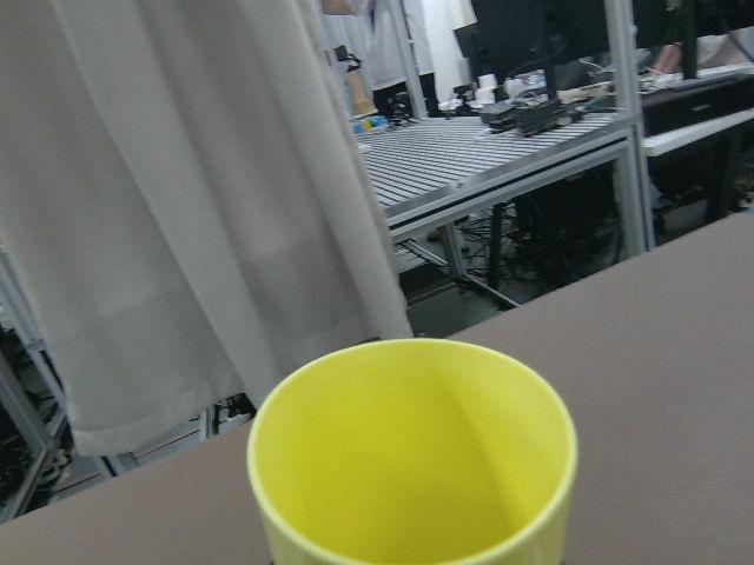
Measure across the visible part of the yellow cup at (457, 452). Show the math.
Actual size: about 7.1 cm
Edges: (249, 452), (576, 452)
Size in pixels = 576 - 249 = 327 px
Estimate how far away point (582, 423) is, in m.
0.300
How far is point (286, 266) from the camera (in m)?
1.003
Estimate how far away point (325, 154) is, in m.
0.938
